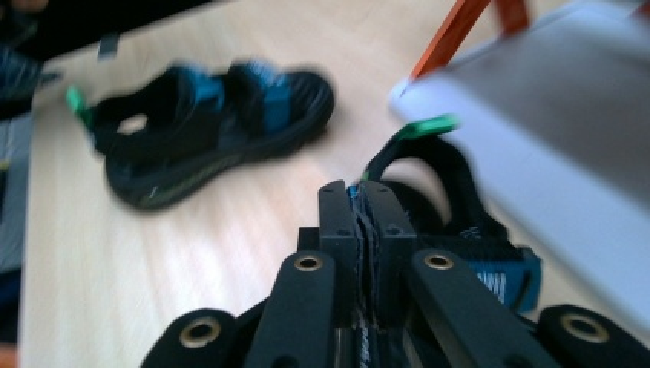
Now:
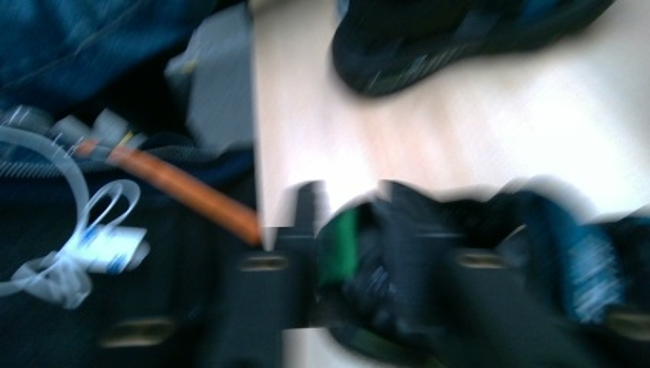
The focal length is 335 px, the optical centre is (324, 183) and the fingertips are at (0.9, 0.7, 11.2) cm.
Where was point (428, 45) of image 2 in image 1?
[193, 162]
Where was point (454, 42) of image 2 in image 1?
[216, 157]
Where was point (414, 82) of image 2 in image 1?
[189, 192]
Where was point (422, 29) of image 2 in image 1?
[177, 152]
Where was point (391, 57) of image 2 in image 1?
[161, 175]
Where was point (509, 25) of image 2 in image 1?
[260, 140]
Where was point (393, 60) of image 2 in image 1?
[161, 177]
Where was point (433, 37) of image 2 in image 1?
[196, 155]
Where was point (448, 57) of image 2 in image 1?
[215, 170]
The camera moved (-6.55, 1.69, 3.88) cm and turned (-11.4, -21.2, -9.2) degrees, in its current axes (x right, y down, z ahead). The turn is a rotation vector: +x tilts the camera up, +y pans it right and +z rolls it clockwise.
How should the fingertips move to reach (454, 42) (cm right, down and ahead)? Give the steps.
Same point in image 1: (216, 157)
Lens distortion: small
Corrected for the turn = (216, 157) rotated by (11.4, 21.2, 9.2) degrees = (353, 83)
Parallax in x = 353 - 454 = -101 px
Pixels from centre = 353 - 324 = 29 px
Depth = (focal length × move right - pixels from centre × move ahead) / parallax = (335 × (-6.55) - 29 × 3.88) / (-101) = (-2194.25 - 112.52) / (-101) = -2306.77 / (-101) = 22.8 cm
Right of the camera = (x - centre x) × depth / focal length = (454 - 324) × 22.8 / 335 = 8.8 cm
Down from the camera = (y - centre y) × depth / focal length = (42 - 183) × 22.8 / 335 = -9.6 cm
Offset = (right, down, depth) - fingertips = (8.8, -9.6, 22.8) - (0.9, 0.7, 11.2) = (7.9, -10.3, 11.6) cm
Between the fingers? no
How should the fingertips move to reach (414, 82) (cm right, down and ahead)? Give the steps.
Same point in image 1: (189, 192)
Lens distortion: small
Corrected for the turn = (189, 192) rotated by (11.4, 21.2, 9.2) degrees = (324, 115)
Parallax in x = 324 - 414 = -90 px
Pixels from centre = 324 - 324 = 0 px
Depth = (focal length × move right - pixels from centre × move ahead) / parallax = (335 × (-6.55) - 0 × 3.88) / (-90) = (-2194.25 - 0) / (-90) = -2194.25 / (-90) = 24.4 cm
Right of the camera = (x - centre x) × depth / focal length = (414 - 324) × 24.4 / 335 = 6.6 cm
Down from the camera = (y - centre y) × depth / focal length = (82 - 183) × 24.4 / 335 = -7.4 cm
Offset = (right, down, depth) - fingertips = (6.6, -7.4, 24.4) - (0.9, 0.7, 11.2) = (5.7, -8.1, 13.2) cm
Between the fingers? no
